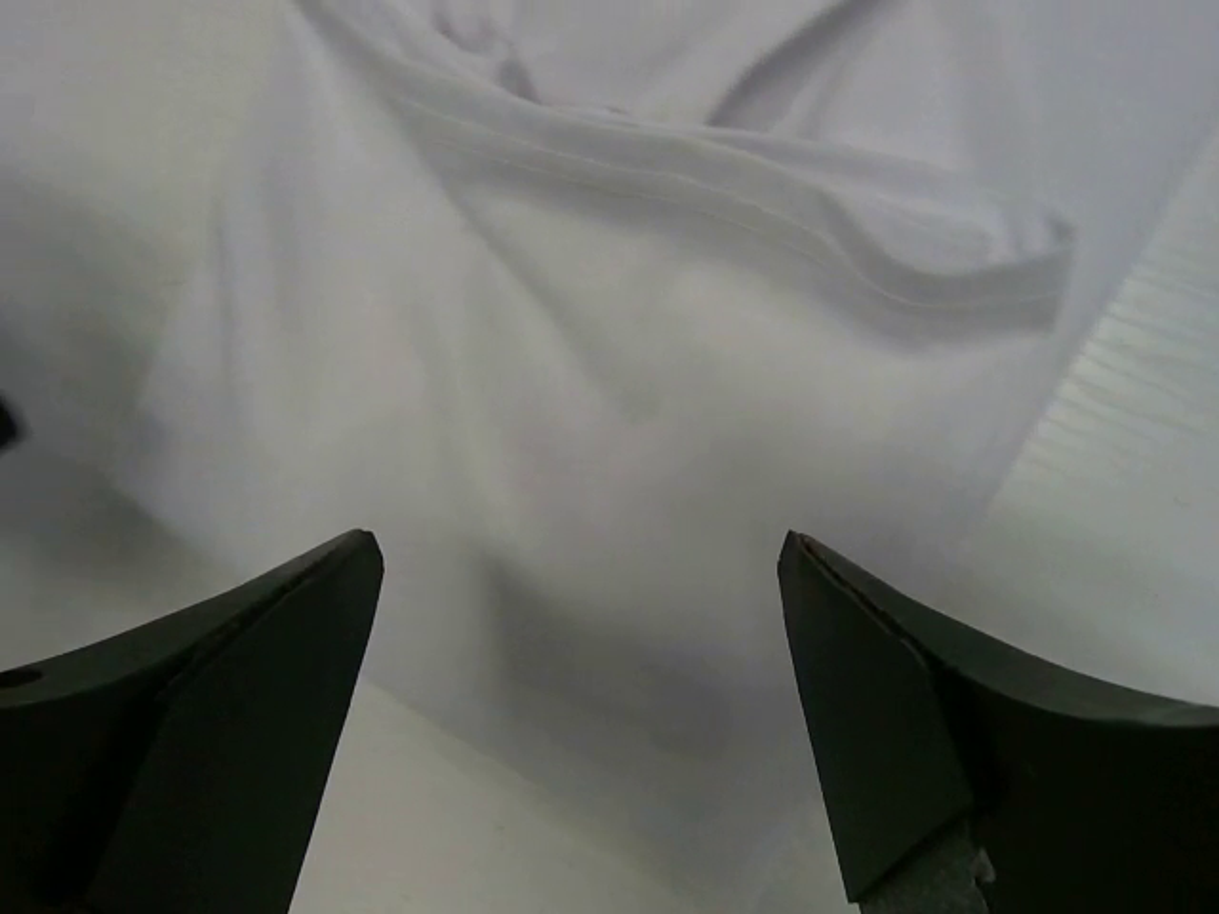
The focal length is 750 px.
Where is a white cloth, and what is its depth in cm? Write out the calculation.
Pixel: (581, 299)
Endpoints: (262, 110), (965, 523)
Size in pixels = √((965 - 262)² + (523 - 110)²) = 815 px
Real size ≈ 24.1 cm
Distance from the camera = focal length × real size / size in pixels = 750 × 24.1 / 815 = 22.2 cm
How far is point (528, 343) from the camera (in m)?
0.215
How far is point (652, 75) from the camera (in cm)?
19.9
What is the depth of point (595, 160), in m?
0.205
